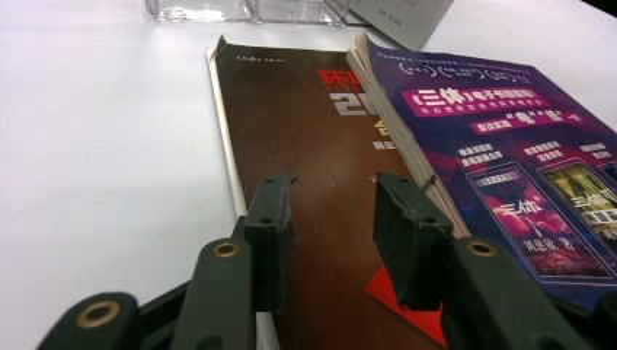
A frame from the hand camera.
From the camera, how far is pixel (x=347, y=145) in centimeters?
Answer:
About 17.1 centimetres.
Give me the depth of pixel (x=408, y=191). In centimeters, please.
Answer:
About 8.8 centimetres.
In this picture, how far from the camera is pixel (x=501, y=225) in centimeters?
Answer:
About 14.1 centimetres.
